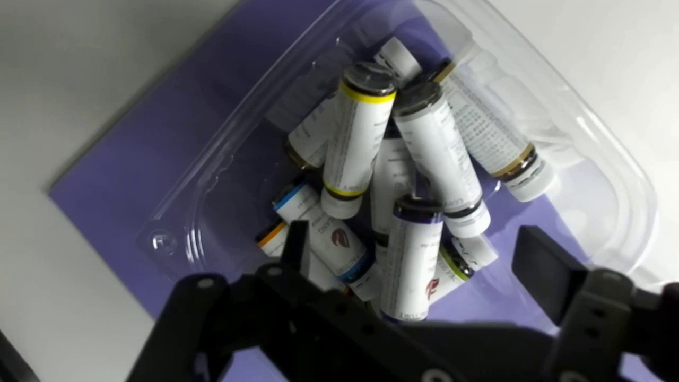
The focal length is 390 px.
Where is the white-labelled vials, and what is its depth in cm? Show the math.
Location: (356, 143)
Endpoints: (331, 134), (380, 148)
Size in the image = √((380 − 331)² + (148 − 134)²) = 51 px
Real size ≈ 2.2 cm
Depth = focal length × real size ÷ size in the image = 390 × 2.2 ÷ 51 = 16.8 cm
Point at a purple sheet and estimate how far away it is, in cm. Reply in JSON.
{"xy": [132, 158], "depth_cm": 24.4}
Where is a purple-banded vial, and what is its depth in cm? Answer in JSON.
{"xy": [412, 266], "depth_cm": 17.9}
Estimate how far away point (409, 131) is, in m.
0.168
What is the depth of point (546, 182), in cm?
18.3
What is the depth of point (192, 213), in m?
0.247
